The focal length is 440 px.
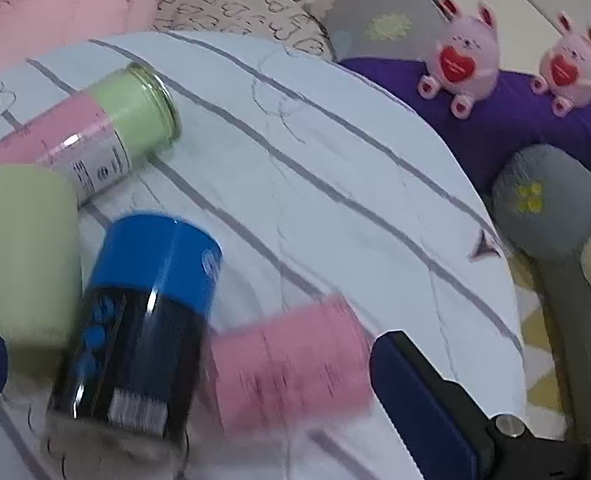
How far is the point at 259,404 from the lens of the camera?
172 mm

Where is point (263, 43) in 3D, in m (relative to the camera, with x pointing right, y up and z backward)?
(-0.025, 0.195, -0.404)

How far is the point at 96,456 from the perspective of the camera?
0.625ft

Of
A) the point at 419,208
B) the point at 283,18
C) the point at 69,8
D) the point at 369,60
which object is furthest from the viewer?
the point at 283,18

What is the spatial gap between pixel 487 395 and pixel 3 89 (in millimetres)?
478

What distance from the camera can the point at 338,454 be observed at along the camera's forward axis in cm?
20.7

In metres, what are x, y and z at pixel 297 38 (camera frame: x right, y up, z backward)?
(0.029, 0.576, -1.170)

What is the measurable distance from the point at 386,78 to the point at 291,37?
66.4 centimetres

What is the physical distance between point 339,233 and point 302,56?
0.203m

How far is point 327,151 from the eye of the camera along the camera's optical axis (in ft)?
1.060

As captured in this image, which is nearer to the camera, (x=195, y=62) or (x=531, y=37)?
(x=195, y=62)

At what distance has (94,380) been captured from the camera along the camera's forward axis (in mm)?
158

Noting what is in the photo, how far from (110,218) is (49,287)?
0.306ft

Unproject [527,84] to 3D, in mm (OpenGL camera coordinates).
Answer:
(420, 251, -649)

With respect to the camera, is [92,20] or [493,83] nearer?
[493,83]

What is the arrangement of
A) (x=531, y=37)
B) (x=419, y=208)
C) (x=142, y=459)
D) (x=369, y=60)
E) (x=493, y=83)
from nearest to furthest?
(x=142, y=459) → (x=419, y=208) → (x=493, y=83) → (x=369, y=60) → (x=531, y=37)

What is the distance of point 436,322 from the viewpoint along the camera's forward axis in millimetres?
254

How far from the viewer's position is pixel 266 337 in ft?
0.606

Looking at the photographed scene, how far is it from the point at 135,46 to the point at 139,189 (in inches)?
7.59

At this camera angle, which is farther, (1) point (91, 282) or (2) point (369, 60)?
(2) point (369, 60)

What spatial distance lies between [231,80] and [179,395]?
27.9 cm

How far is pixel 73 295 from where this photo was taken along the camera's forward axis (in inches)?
8.01

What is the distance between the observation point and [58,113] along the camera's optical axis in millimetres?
240
